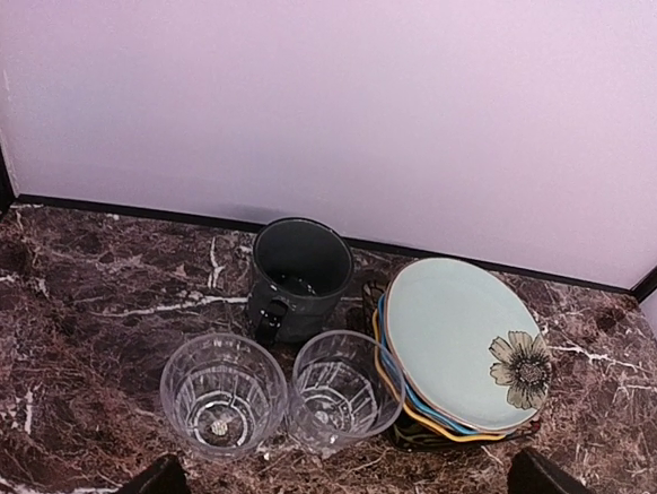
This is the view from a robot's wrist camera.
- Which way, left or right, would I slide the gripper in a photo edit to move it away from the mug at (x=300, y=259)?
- Right.
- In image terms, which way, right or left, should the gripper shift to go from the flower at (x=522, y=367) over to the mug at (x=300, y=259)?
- Left.
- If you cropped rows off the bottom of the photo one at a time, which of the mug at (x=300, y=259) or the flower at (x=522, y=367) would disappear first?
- The flower.
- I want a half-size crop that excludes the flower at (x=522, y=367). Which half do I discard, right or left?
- Right.
